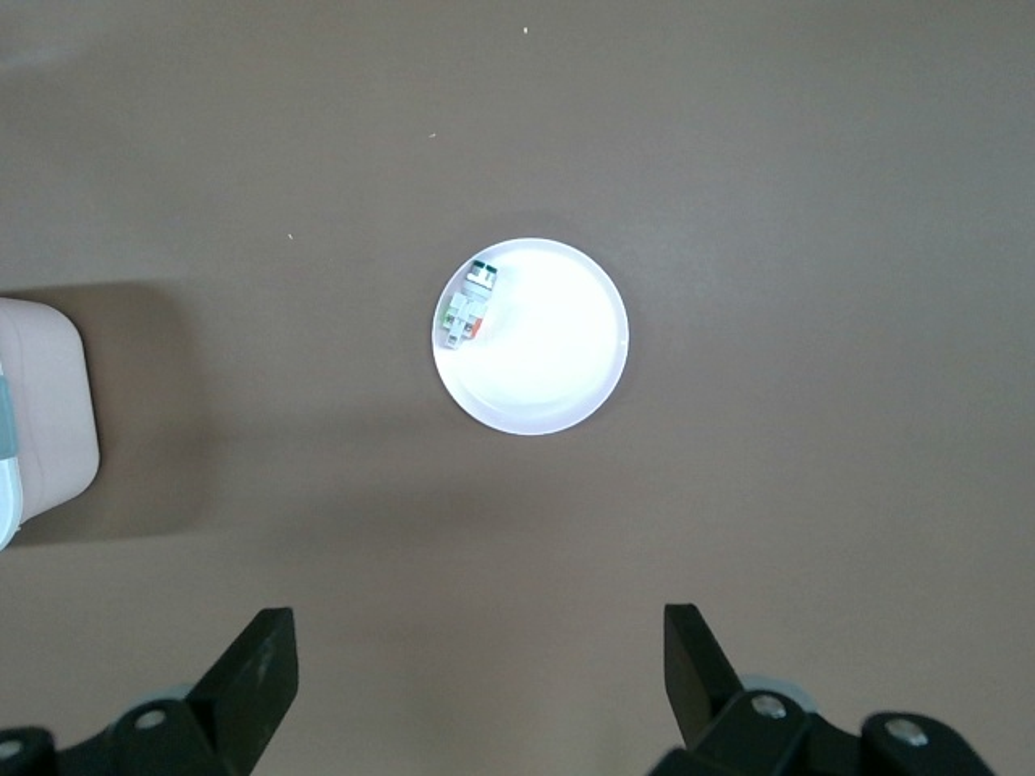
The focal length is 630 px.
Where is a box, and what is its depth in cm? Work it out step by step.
Location: (41, 413)
Endpoints: (50, 307), (50, 508)
Apparent size = 508 - 307 = 201 px
Physical size ≈ 18.7 cm
Distance from the camera = focal length × physical size / apparent size = 630 × 18.7 / 201 = 58.6 cm
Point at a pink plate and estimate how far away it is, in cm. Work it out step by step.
Location: (558, 366)
Endpoints: (530, 238), (530, 435)
Apparent size = 435 - 238 = 197 px
Physical size ≈ 18.8 cm
Distance from the camera = focal length × physical size / apparent size = 630 × 18.8 / 197 = 60.1 cm
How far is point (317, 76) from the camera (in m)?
0.590
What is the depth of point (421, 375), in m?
0.618
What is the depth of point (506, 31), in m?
0.580
